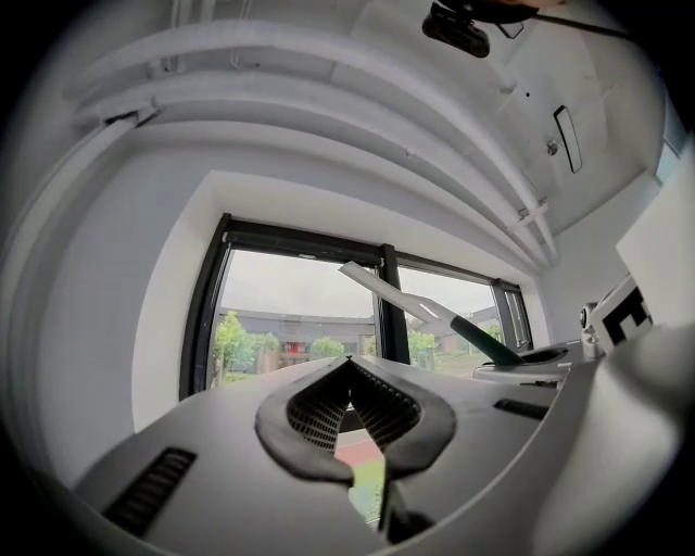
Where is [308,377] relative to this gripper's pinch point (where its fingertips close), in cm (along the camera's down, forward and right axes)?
(0.1, -3.1, -2.8)

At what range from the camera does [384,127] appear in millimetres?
520

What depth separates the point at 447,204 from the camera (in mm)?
912

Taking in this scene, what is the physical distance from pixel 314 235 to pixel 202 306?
0.629m

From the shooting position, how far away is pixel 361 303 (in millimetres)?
911

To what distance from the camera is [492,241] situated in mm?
1106

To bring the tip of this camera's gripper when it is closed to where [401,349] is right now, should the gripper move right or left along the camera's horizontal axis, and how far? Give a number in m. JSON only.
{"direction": "right", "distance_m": 0.252}

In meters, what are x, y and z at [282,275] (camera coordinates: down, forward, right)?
(-0.008, 0.810, -0.331)

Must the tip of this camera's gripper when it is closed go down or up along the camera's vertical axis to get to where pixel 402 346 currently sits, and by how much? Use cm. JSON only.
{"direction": "down", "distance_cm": 28.7}

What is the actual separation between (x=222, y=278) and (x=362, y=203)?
70.6 cm

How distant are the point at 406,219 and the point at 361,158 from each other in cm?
37.4

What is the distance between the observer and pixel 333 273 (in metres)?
0.916

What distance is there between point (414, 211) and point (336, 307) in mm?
644

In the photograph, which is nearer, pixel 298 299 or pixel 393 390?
pixel 393 390

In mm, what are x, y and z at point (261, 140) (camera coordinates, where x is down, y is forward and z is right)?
(-620, 564, -390)

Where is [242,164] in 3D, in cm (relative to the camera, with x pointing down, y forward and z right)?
(-44.9, 51.1, -41.6)

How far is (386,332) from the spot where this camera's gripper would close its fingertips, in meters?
0.733

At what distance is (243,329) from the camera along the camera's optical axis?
25.48 inches

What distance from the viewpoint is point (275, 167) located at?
0.556 meters

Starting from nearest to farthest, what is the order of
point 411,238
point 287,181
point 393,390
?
point 393,390
point 287,181
point 411,238

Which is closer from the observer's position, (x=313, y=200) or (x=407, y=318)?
(x=313, y=200)

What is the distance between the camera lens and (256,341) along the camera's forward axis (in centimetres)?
65.2

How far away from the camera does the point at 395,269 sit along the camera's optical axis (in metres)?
0.924

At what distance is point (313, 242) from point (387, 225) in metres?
0.395

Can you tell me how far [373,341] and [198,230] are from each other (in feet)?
3.149

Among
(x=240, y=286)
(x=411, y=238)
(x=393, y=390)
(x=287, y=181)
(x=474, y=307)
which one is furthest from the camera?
(x=474, y=307)
